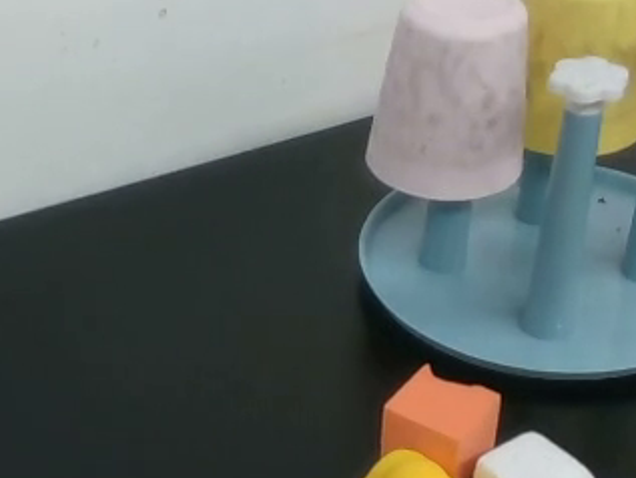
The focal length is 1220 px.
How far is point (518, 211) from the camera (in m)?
0.702
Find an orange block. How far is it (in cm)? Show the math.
Pixel: (436, 416)
Edges: (388, 404), (495, 444)
Apparent span = √((495 - 388)² + (444 - 404)²) = 114 px
Physical span ≈ 4.9 cm
Depth = focal length × physical span / apparent span = 1220 × 4.9 / 114 = 52.4 cm
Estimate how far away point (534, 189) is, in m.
0.687
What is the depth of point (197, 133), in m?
0.777
